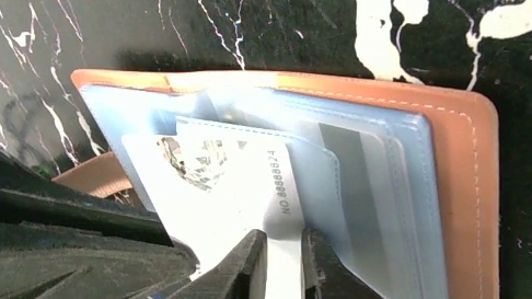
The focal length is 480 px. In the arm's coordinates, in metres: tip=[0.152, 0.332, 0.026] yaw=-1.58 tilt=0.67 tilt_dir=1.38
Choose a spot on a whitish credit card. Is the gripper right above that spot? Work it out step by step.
Whitish credit card: pixel (218, 191)
Spot straight below the gripper: (285, 235)
Offset right in the image ~ -0.024 m
Offset up in the image ~ 0.008 m
Image right, in the arm's axes = (cos(yaw), sin(yaw)) = (cos(-1.58), sin(-1.58)) = (-0.009, -1.000)
Image up, in the arm's axes = (-sin(yaw), cos(yaw)) = (1.000, -0.009)
Move = offset right * image right + offset up * image up = -0.024 * (-0.009, -1.000) + 0.008 * (1.000, -0.009) = (0.008, 0.024) m
Goal = tip + move = (0.152, 0.332) + (0.008, 0.024) = (0.160, 0.356) m
Distance to move = sqrt(0.008**2 + 0.024**2) = 0.025 m
Lined up (within 0.02 m)? 0.025 >= 0.02, so no
